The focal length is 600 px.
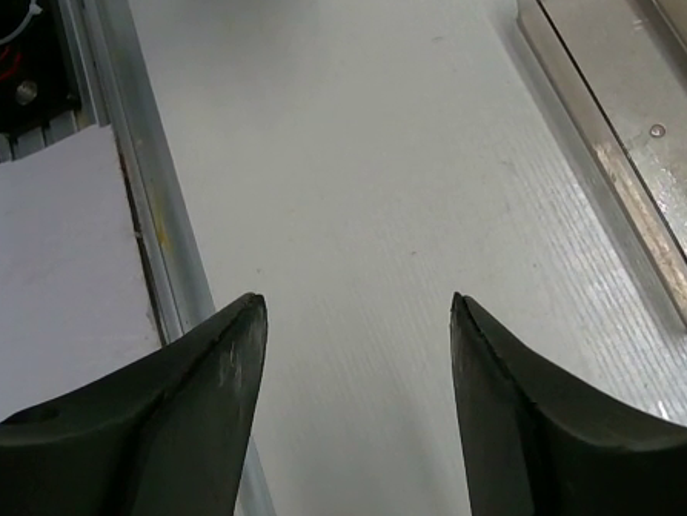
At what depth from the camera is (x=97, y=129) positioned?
45.7cm

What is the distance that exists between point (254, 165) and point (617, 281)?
0.242 meters

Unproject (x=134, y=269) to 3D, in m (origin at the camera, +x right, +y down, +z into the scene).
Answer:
(-0.142, 0.008, 0.421)

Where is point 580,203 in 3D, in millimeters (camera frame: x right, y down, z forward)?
(138, -32, 342)

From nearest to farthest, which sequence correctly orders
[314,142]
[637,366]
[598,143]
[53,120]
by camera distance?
1. [637,366]
2. [598,143]
3. [314,142]
4. [53,120]

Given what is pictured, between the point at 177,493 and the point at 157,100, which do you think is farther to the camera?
the point at 157,100

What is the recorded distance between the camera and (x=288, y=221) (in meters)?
0.397

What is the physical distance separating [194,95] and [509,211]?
242 millimetres

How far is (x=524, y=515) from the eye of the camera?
0.074 metres

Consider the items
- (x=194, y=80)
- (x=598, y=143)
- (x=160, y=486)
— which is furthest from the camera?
(x=194, y=80)

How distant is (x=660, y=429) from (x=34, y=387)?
0.437m

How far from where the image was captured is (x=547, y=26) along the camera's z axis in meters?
0.312

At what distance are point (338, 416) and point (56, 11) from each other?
0.394m

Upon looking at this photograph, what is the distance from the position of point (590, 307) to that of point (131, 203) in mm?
315

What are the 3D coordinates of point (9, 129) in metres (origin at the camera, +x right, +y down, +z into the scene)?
(-0.258, -0.100, 0.478)

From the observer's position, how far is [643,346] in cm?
31.7

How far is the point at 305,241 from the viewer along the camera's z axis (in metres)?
0.390

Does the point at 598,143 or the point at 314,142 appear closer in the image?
the point at 598,143

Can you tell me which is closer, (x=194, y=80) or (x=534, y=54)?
(x=534, y=54)

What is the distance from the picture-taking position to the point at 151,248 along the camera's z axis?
0.424 meters

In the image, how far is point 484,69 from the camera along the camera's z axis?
377 millimetres

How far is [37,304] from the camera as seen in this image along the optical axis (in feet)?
1.441

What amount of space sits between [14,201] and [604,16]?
1.436 feet
